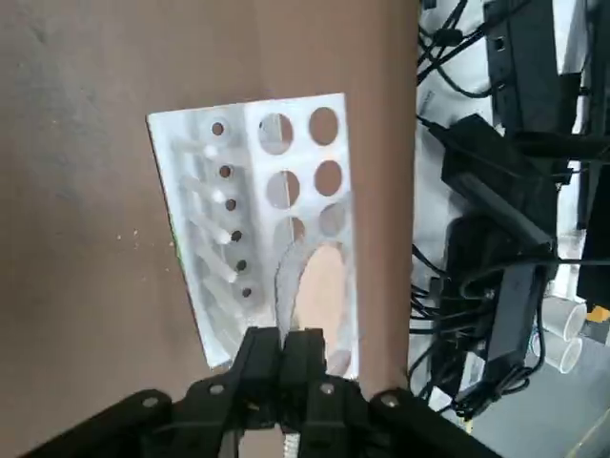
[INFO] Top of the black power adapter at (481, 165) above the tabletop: 2.8 inches
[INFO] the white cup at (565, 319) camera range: 26.4 inches
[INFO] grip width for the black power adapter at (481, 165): 3.2 inches
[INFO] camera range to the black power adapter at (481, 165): 15.9 inches
